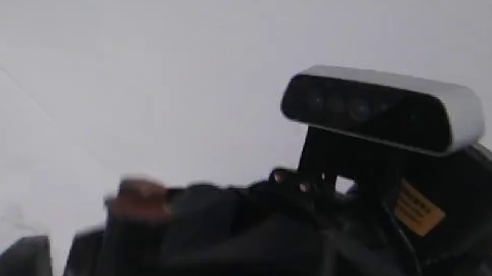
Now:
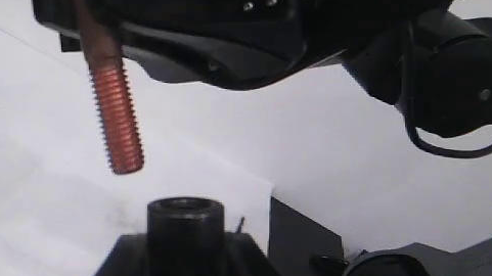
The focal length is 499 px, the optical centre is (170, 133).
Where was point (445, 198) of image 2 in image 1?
out of view
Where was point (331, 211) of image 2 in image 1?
out of view
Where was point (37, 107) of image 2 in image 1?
out of view
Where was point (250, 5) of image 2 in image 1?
moved
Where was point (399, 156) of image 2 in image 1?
hidden
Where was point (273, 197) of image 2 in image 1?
out of view
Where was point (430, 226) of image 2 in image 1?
out of view
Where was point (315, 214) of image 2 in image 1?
out of view
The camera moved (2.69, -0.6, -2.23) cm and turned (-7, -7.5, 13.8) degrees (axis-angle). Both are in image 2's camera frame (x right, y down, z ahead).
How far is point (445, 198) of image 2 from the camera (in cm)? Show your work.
Same point in image 1: out of view, so can't triangulate
Estimated depth ≈ 73.0 cm
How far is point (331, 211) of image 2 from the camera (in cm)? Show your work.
Same point in image 1: out of view, so can't triangulate
Estimated depth ≈ 78.2 cm
